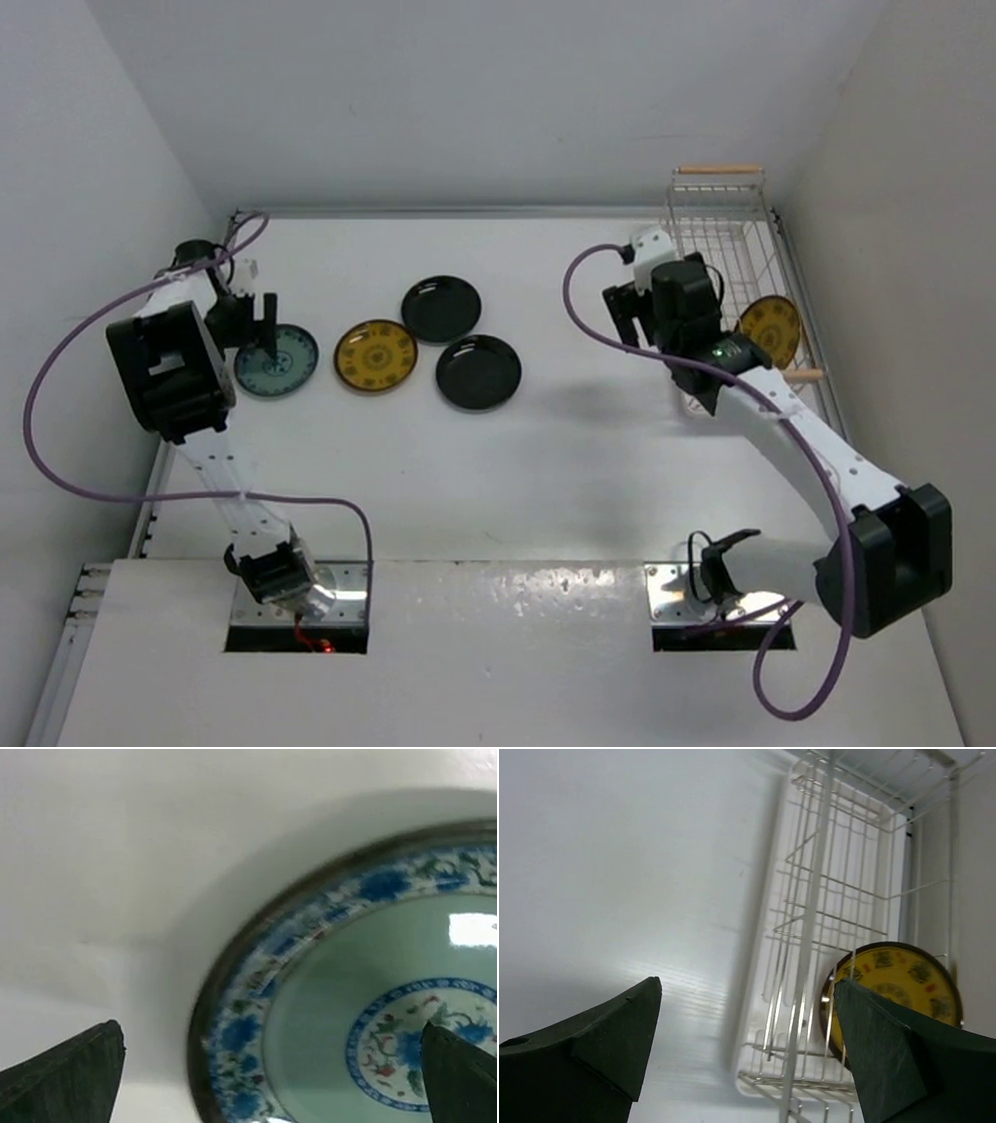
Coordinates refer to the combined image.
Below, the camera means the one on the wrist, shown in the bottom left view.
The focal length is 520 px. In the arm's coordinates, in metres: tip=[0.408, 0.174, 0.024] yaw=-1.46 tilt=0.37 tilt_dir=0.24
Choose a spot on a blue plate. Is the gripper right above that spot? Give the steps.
Blue plate: pixel (389, 1038)
Spot straight below the gripper: (273, 1025)
Offset right in the picture ≈ 0.035 m
Offset up in the picture ≈ -0.007 m
Picture right, in the arm's axes = (cos(yaw), sin(yaw)) = (cos(-1.46), sin(-1.46)) = (0.111, -0.994)
Picture up, in the arm's axes = (-sin(yaw), cos(yaw)) = (0.994, 0.111)
Move = offset right · picture right + offset up · picture up = 0.035 · (0.111, -0.994) + (-0.007) · (0.994, 0.111) = (-0.003, -0.036) m
Target = tip + move = (0.408, 0.174) + (-0.003, -0.036) = (0.405, 0.138) m
Distance to move = √((-0.003)² + (-0.036)²) = 0.036 m
Lined up (within 0.02 m)? 0.036 ≥ 0.02, so no
